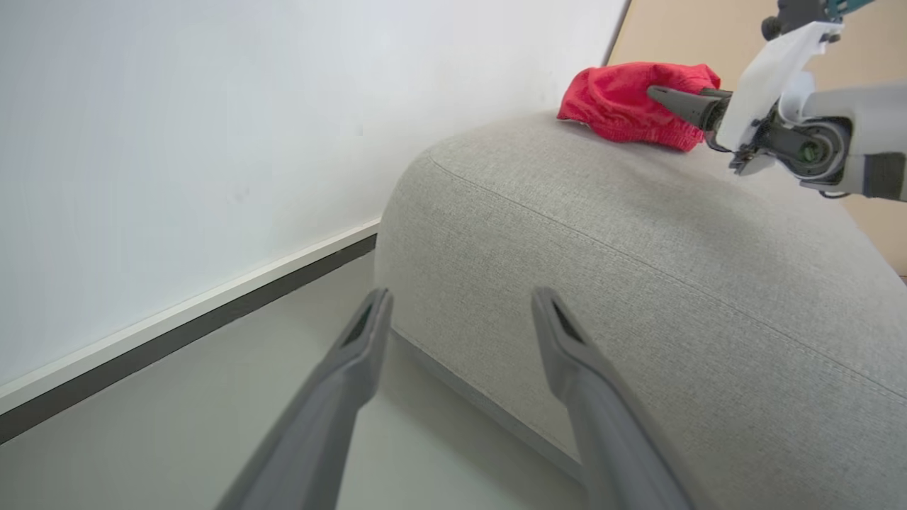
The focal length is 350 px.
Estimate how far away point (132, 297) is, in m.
0.41
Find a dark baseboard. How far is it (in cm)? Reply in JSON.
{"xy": [181, 336], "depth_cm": 47.9}
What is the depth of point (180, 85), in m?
0.35
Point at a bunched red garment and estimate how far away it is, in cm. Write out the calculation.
Location: (623, 103)
Edge pixels: (632, 141), (644, 62)
Span in pixels = sqrt((644 - 632)^2 + (141 - 62)^2) = 80 px
Physical span ≈ 8.2 cm
Distance from the camera = focal length * physical span / span in pixels = 350 * 8.2 / 80 = 35.9 cm
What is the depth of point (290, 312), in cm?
58.3
